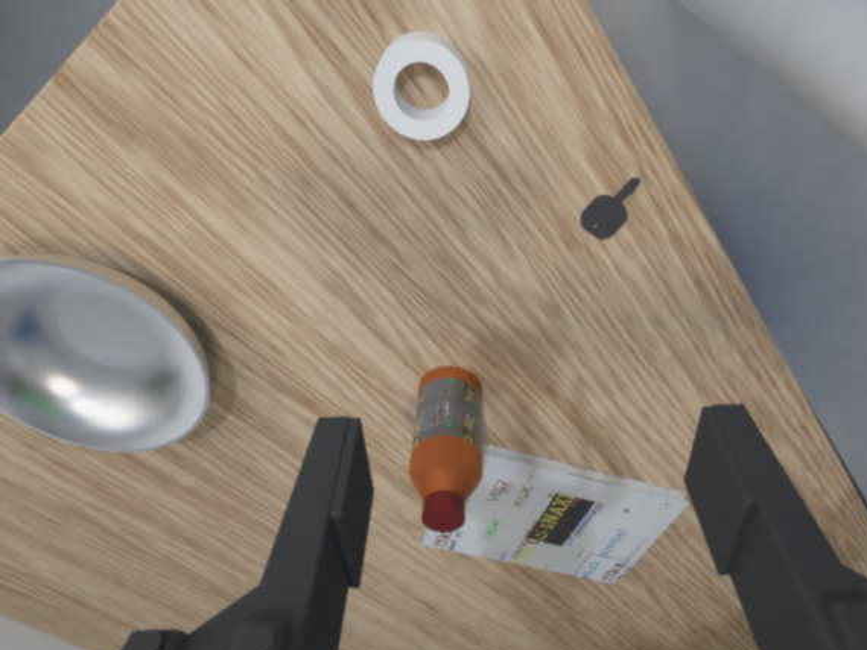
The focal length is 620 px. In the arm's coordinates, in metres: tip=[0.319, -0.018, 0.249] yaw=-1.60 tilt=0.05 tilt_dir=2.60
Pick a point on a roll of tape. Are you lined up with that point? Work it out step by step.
Roll of tape: pixel (397, 105)
Going straight down, the gripper lands at: (499, 61)
Gap right in the image ≈ -0.059 m
Gap up in the image ≈ -0.018 m
Image right, in the arm's axes = (cos(yaw), sin(yaw)) = (cos(-1.60), sin(-1.60)) = (-0.029, -1.000)
Image up, in the arm's axes = (-sin(yaw), cos(yaw)) = (1.000, -0.029)
Move = gap right · image right + gap up · image up = -0.059 · (-0.029, -1.000) + (-0.018) · (1.000, -0.029) = (-0.016, 0.060) m
Goal = tip + move = (0.319, -0.018) + (-0.016, 0.060) = (0.303, 0.042) m
Distance to move = √((-0.016)² + 0.060²) = 0.062 m
Lined up (within 0.02 m)? 0.062 ≥ 0.02, so no
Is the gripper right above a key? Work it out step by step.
Key: pixel (607, 212)
Going straight down, the gripper lands at: (499, 61)
Gap right in the image ≈ 0.072 m
Gap up in the image ≈ -0.095 m
Image right, in the arm's axes = (cos(yaw), sin(yaw)) = (cos(-1.60), sin(-1.60)) = (-0.029, -1.000)
Image up, in the arm's axes = (-sin(yaw), cos(yaw)) = (1.000, -0.029)
Move = gap right · image right + gap up · image up = 0.072 · (-0.029, -1.000) + (-0.095) · (1.000, -0.029) = (-0.097, -0.069) m
Goal = tip + move = (0.319, -0.018) + (-0.097, -0.069) = (0.222, -0.087) m
Distance to move = √((-0.097)² + (-0.069)²) = 0.119 m
Lined up (within 0.02 m)? 0.119 ≥ 0.02, so no
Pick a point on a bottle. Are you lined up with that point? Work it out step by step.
Bottle: pixel (447, 445)
Going straight down, the gripper lands at: (499, 61)
Gap right in the image ≈ -0.039 m
Gap up in the image ≈ -0.229 m
Image right, in the arm's axes = (cos(yaw), sin(yaw)) = (cos(-1.60), sin(-1.60)) = (-0.029, -1.000)
Image up, in the arm's axes = (-sin(yaw), cos(yaw)) = (1.000, -0.029)
Move = gap right · image right + gap up · image up = -0.039 · (-0.029, -1.000) + (-0.229) · (1.000, -0.029) = (-0.228, 0.046) m
Goal = tip + move = (0.319, -0.018) + (-0.228, 0.046) = (0.091, 0.028) m
Distance to move = √((-0.228)² + 0.046²) = 0.233 m
Lined up (within 0.02 m)? 0.233 ≥ 0.02, so no
